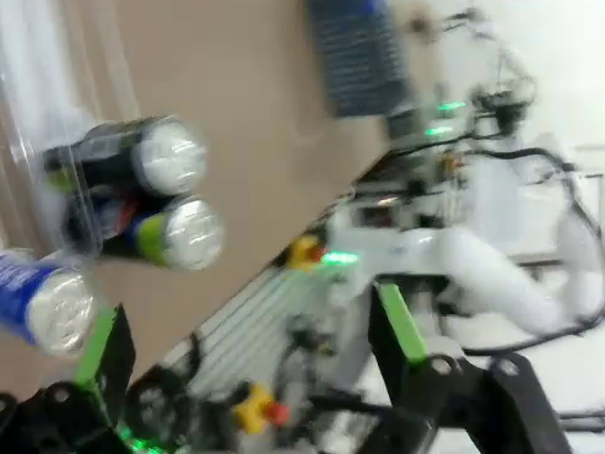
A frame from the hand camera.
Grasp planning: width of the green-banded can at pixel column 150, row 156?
About 1.9 inches.
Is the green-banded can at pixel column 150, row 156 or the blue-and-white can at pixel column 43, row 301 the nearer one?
That's the blue-and-white can.
